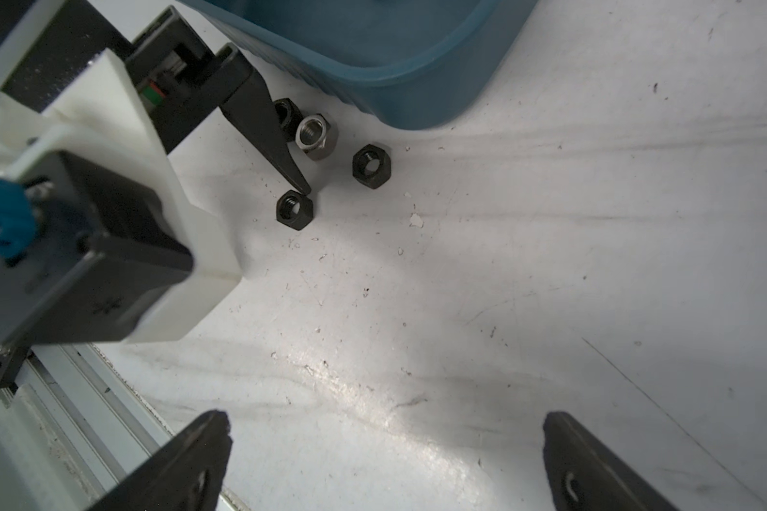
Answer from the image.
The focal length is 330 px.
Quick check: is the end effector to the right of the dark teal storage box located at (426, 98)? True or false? false
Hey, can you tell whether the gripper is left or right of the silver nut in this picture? right
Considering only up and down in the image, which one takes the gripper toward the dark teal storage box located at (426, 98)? up
